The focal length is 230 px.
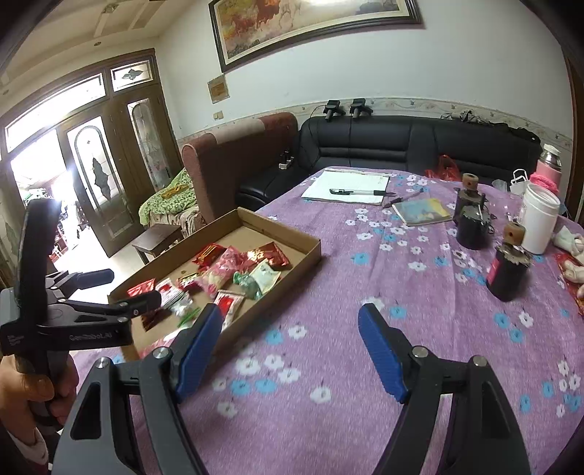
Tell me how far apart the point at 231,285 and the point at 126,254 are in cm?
267.6

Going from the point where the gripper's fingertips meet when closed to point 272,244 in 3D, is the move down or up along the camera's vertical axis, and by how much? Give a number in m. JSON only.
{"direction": "up", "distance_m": 0.039}

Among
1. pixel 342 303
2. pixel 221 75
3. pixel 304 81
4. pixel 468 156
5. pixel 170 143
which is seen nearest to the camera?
pixel 342 303

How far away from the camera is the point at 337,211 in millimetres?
451

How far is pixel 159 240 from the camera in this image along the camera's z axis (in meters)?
1.19

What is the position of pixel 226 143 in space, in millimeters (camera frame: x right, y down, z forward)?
(-392, -628, 1240)

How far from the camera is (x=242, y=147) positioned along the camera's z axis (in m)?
1.35

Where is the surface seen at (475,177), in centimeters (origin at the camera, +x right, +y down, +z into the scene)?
(33.9, -12.7, 29.4)

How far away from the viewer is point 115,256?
2224mm

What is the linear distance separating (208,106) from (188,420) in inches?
111.80

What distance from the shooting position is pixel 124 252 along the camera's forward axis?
2245 mm

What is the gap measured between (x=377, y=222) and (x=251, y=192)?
1.07 m

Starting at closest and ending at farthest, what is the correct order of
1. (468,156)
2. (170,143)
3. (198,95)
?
(468,156) < (198,95) < (170,143)

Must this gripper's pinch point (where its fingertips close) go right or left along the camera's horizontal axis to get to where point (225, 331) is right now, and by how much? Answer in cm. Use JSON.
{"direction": "left", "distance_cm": 7.0}

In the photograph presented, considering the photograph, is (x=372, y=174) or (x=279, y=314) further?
(x=372, y=174)

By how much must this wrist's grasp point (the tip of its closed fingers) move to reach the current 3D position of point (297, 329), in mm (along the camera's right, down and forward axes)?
(7, 59, 118)

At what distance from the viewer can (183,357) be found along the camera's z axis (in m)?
0.07

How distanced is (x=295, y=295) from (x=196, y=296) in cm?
14.4

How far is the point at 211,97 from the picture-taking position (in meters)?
2.06

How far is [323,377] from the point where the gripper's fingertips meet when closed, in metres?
0.12

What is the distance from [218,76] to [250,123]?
1192 millimetres

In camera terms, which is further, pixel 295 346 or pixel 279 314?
pixel 279 314

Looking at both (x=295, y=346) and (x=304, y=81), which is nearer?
(x=295, y=346)

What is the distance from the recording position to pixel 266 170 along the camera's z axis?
4.975 ft

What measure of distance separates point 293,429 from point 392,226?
0.35 m

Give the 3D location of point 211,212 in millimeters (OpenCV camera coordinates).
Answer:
(-502, -215, 1352)

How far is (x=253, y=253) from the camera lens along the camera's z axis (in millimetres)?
330
